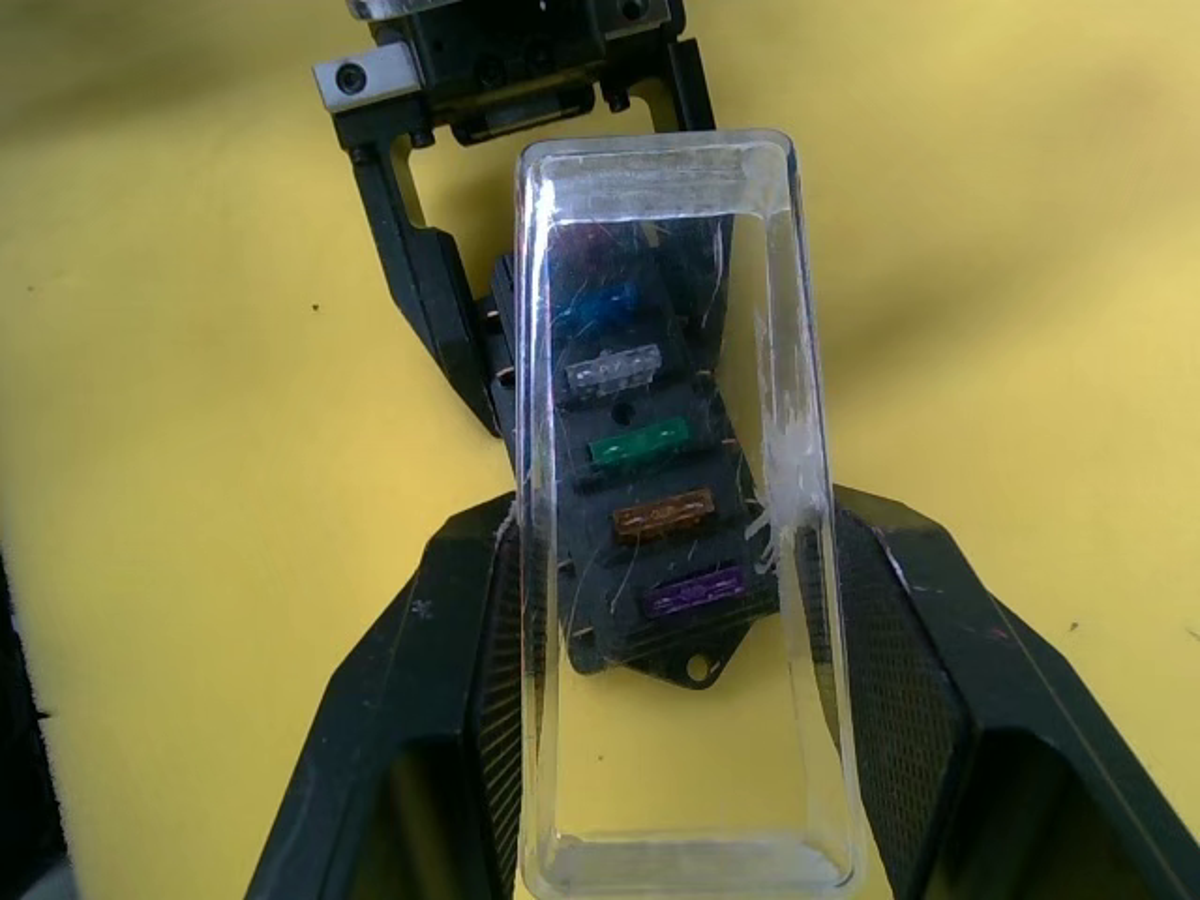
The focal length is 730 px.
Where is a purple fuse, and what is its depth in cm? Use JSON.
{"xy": [719, 585], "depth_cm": 11.4}
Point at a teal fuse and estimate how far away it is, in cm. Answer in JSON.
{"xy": [668, 435], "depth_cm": 11.4}
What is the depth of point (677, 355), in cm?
11.5
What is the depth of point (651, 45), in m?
0.158
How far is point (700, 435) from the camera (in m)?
0.114
